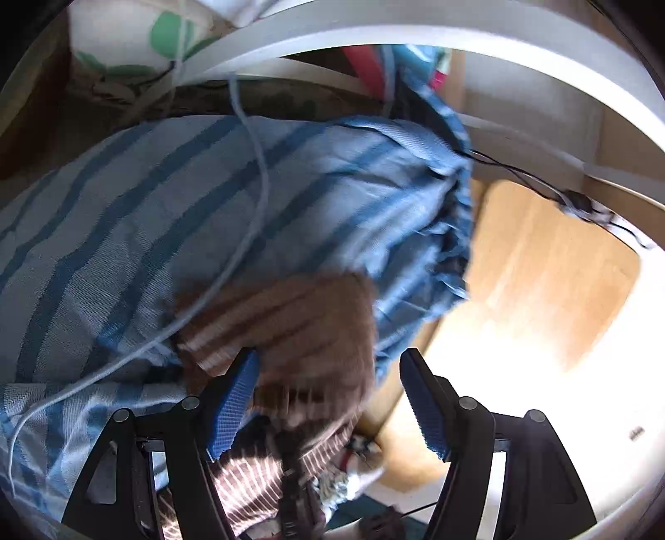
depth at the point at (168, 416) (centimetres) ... 6.6
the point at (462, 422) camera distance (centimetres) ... 6.4
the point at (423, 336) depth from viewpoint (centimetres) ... 45.2
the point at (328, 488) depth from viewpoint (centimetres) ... 62.6
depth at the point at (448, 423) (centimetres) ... 6.7
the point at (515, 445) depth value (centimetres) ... 5.2
